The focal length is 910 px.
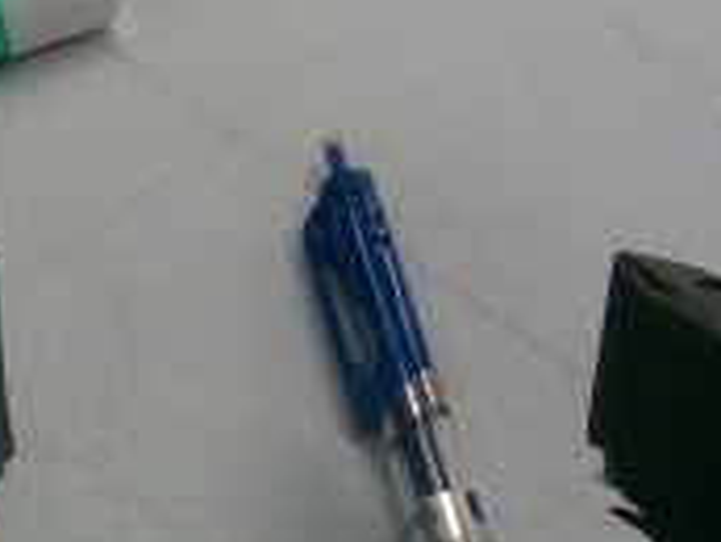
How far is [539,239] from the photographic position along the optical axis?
0.590 feet

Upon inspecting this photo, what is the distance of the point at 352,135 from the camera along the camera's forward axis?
0.19 m

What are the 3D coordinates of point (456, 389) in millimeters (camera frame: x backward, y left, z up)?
(-159, -16, -20)

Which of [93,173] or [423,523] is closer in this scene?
[423,523]

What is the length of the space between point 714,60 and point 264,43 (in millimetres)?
101

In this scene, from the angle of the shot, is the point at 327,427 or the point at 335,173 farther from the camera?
the point at 335,173

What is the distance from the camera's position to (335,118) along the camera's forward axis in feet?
0.63

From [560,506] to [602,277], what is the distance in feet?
0.15

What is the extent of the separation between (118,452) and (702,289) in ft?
0.30

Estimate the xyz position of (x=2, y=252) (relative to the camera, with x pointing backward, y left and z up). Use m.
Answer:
(-0.163, 0.067, 0.004)

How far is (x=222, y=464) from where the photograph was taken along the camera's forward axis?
145 mm

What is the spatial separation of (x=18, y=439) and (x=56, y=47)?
3.76 inches

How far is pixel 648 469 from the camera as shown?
96 millimetres

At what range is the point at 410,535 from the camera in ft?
0.46

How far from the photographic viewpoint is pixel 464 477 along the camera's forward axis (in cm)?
14.1

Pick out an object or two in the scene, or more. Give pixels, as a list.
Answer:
- clear barrel [402,431]

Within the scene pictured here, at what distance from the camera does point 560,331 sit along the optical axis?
0.553 ft

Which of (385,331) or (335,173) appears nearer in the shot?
(385,331)
